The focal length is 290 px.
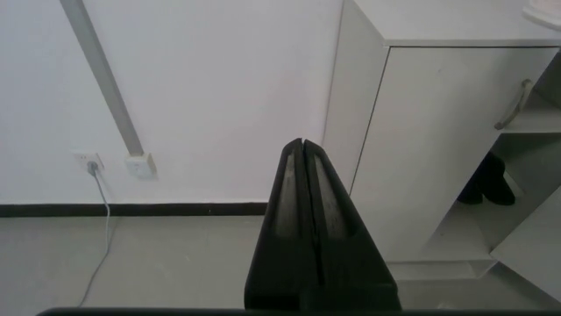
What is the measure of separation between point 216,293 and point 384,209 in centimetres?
53.7

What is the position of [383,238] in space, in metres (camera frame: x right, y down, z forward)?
(0.241, 0.177, 0.663)

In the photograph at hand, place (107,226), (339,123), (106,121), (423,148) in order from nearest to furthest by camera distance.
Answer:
(423,148) → (339,123) → (106,121) → (107,226)

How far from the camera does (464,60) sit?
362 millimetres

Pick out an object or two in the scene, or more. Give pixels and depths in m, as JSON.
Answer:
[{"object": "door", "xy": [438, 158], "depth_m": 0.488}]

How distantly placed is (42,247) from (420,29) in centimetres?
117.1

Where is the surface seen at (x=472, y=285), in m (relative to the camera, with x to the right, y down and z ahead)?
(0.582, 0.373, 0.856)

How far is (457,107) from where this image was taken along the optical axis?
41.3 centimetres

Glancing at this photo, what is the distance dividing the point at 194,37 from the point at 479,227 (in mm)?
912

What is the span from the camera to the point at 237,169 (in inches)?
33.80

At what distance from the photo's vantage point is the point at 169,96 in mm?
686

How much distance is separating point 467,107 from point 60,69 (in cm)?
80.2

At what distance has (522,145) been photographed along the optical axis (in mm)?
687

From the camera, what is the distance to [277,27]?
1.927 feet

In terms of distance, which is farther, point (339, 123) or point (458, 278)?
point (458, 278)

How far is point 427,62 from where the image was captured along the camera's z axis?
360 millimetres

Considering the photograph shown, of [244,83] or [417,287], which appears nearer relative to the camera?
[244,83]

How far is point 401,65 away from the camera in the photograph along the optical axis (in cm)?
36.0
